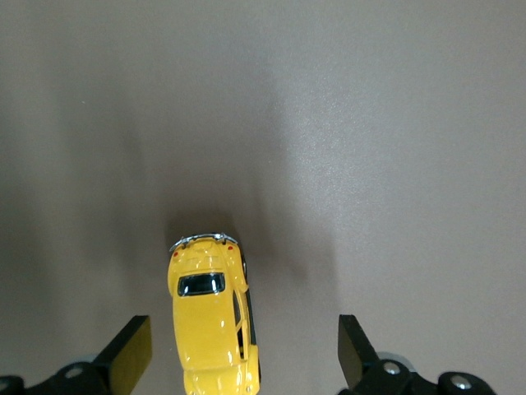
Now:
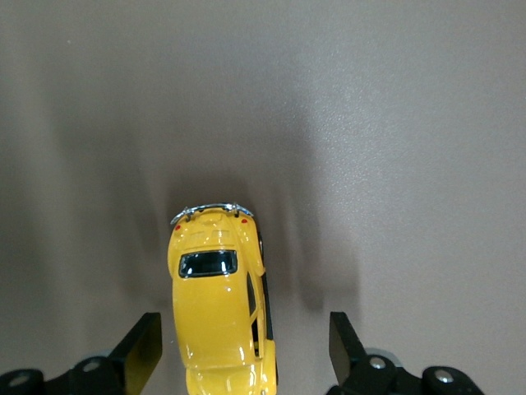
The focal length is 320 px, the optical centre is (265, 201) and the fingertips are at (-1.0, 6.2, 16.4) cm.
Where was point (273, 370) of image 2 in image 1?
[256, 370]
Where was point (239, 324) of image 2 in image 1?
[227, 333]
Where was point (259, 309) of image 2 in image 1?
[243, 320]
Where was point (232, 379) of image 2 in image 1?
[222, 378]
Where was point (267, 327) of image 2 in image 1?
[251, 334]
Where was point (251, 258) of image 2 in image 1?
[236, 278]
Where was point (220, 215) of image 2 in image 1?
[210, 243]
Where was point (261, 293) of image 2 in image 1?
[245, 306]
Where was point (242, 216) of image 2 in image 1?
[228, 244]
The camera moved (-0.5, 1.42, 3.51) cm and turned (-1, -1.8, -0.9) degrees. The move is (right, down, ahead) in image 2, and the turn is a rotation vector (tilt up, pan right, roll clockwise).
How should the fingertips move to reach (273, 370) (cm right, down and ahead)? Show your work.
Match in image 1: (256, 370)
Lens distortion: small
With the camera's turn undone = (256, 370) rotated by (1, 1.8, 0.9) degrees = (264, 363)
Parallax in x = 264 - 273 = -9 px, too small to triangulate
Depth ≈ 15.9 cm
Right of the camera = (x - centre x) × depth / focal length = (273 - 265) × 15.9 / 320 = 0.4 cm
Down from the camera = (y - centre y) × depth / focal length = (370 - 201) × 15.9 / 320 = 8.4 cm
From the fingertips = (right, down, depth) - fingertips = (0.4, 8.4, 15.9) - (-1.0, 6.2, 16.4) = (1.4, 2.2, -0.5) cm
Is that point where the fingertips would close? no
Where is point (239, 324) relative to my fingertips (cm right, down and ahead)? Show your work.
Match in image 1: (227, 333)
Lens distortion: small
With the camera's turn undone = (227, 333) rotated by (1, 1.8, 0.9) degrees = (235, 326)
Parallax in x = 235 - 239 = -4 px, too small to triangulate
Depth ≈ 14.0 cm
Right of the camera = (x - centre x) × depth / focal length = (239 - 265) × 14.0 / 320 = -1.1 cm
Down from the camera = (y - centre y) × depth / focal length = (324 - 201) × 14.0 / 320 = 5.4 cm
From the fingertips = (right, down, depth) - fingertips = (-1.1, 5.4, 14.0) - (-1.0, 6.2, 16.4) = (-0.1, -0.8, -2.4) cm
Is that point where the fingertips would close? yes
